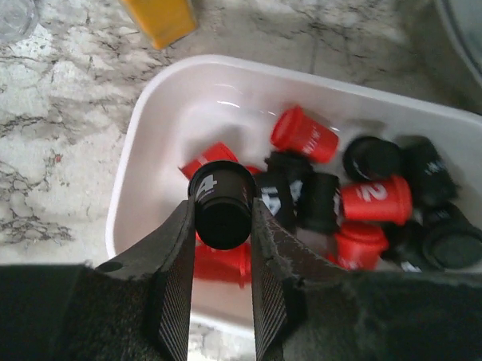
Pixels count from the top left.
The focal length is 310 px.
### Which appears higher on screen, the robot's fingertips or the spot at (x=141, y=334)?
The robot's fingertips are higher in the image.

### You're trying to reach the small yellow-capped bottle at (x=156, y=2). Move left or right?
Left, no doubt.

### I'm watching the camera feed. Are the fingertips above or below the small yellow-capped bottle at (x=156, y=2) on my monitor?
The fingertips appear below the small yellow-capped bottle at (x=156, y=2) in the shot.

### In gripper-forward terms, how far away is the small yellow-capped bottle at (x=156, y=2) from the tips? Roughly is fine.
About 13 centimeters along the axis.

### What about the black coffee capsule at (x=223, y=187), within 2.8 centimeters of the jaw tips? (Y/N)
Y

